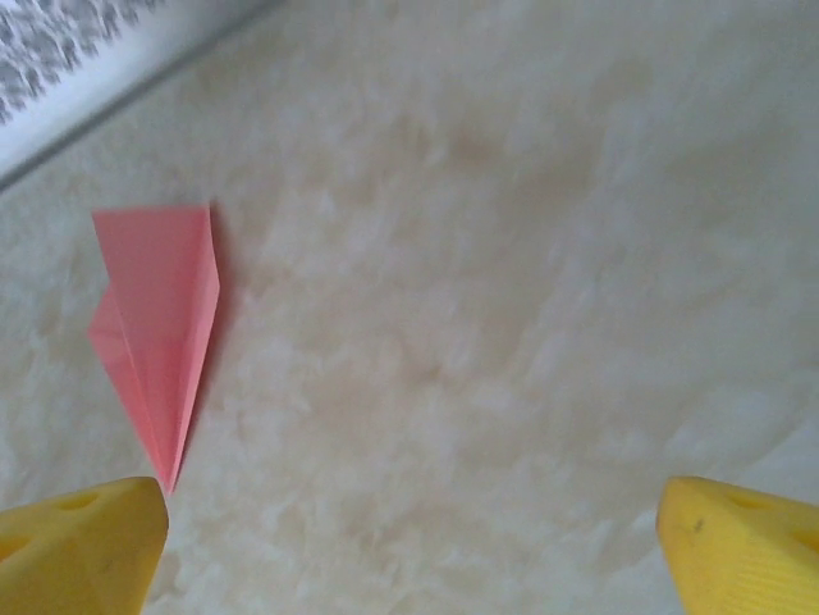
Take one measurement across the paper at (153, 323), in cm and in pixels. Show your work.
True size ≈ 17.6 cm
Endpoints: (149, 456), (157, 207)
Size in the image = √((157 − 149)² + (456 − 207)²) = 249 px
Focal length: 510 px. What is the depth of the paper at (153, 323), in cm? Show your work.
Depth = focal length × true size / size in the image = 510 × 17.6 / 249 = 36.0 cm
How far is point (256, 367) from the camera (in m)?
0.322
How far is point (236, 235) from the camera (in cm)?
36.6
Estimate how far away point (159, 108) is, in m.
0.469
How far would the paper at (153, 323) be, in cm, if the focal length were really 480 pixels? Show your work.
Depth = focal length × true size / size in the image = 480 × 17.6 / 249 = 33.9 cm
